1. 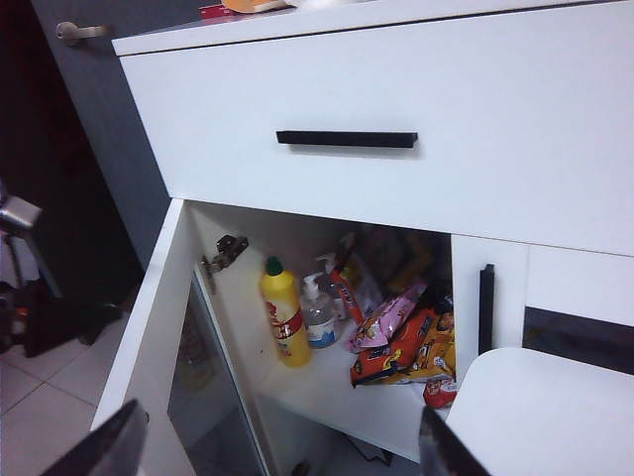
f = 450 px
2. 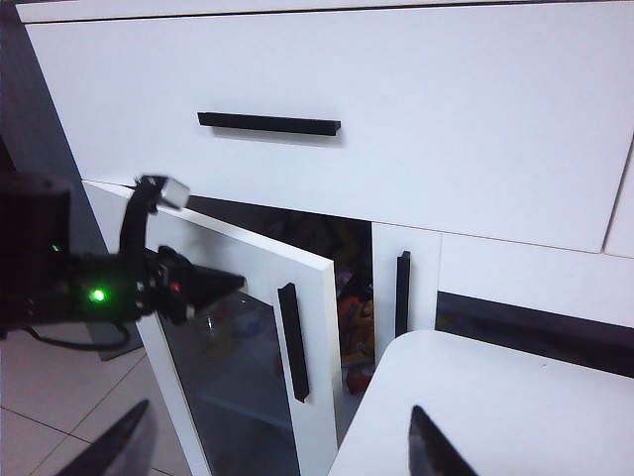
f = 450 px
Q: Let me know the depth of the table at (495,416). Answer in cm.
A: 37.6
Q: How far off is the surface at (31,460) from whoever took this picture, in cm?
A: 126.3
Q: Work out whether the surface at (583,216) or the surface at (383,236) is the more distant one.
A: surface at (383,236)
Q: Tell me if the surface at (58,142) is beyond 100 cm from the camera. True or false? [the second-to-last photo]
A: True.
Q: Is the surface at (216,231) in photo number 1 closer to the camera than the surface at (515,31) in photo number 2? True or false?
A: False.
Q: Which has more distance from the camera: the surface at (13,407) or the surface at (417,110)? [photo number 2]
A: surface at (13,407)
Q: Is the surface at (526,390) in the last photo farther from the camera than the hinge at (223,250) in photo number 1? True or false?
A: False.
